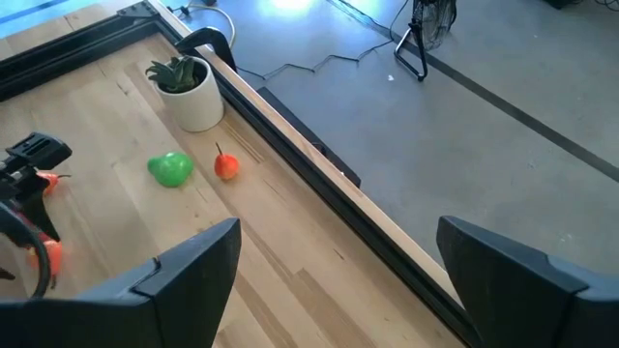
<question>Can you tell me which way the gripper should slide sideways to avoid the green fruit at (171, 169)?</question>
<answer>Right.</answer>
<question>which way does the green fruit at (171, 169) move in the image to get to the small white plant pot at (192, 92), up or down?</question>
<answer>Up.</answer>
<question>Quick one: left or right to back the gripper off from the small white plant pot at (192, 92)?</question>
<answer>Right.</answer>
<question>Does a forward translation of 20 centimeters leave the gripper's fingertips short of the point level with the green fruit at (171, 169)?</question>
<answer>Yes.</answer>
